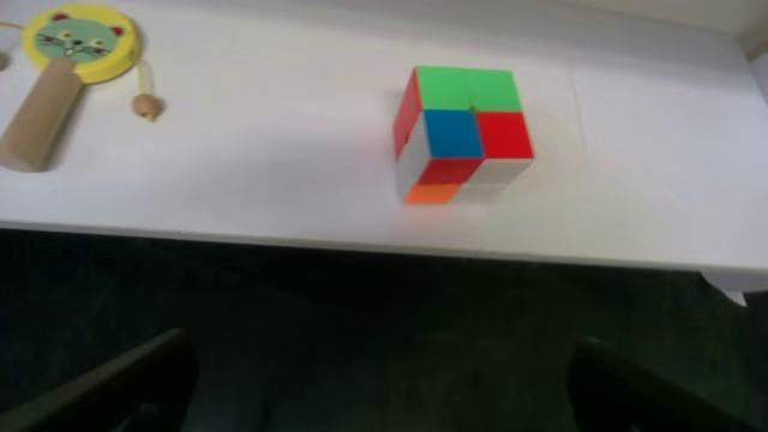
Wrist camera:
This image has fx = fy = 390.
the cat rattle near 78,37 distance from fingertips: 0.222 m.
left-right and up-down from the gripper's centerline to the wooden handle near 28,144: Left: 0.160 m, then up: 0.021 m.
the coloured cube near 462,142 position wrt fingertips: Right: 0.032 m, then up: 0.024 m, then forward: 0.090 m.
